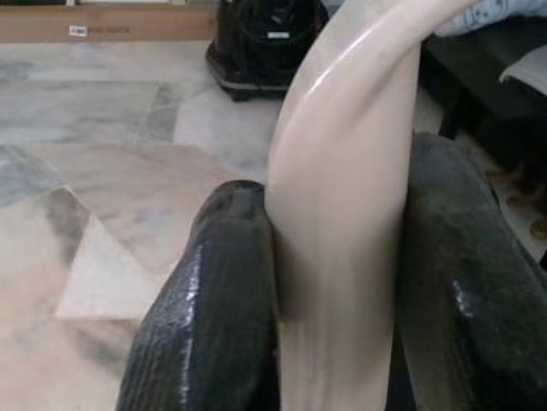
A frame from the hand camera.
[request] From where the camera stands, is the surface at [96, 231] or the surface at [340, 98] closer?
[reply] surface at [340, 98]
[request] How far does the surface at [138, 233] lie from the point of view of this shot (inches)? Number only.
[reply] 42.1
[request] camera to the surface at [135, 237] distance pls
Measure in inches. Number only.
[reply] 41.9
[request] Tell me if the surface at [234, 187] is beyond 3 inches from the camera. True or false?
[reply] true
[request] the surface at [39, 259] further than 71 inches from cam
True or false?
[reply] false
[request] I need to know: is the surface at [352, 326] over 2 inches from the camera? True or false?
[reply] true
